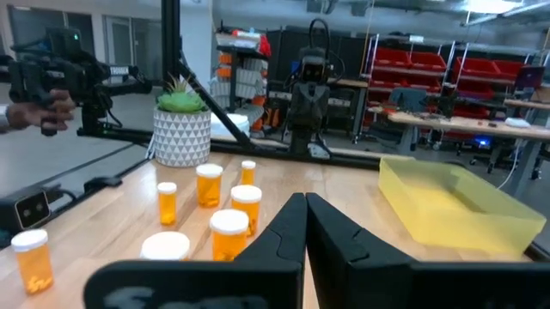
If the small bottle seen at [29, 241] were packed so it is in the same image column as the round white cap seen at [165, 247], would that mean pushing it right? Yes.
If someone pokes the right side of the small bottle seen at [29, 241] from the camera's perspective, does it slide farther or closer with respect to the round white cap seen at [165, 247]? Farther.
